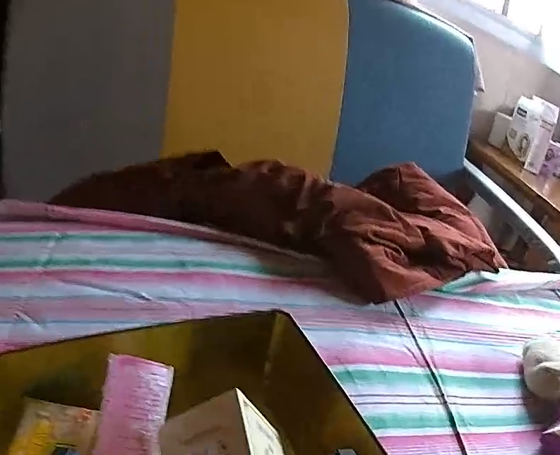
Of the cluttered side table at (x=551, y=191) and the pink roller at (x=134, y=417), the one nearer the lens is the pink roller.
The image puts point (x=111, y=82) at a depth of 0.851 meters.
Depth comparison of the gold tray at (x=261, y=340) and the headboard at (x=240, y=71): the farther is the headboard.
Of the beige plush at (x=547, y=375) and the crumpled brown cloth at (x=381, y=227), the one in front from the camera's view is the beige plush.
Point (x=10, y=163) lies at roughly 0.852 meters from the camera.
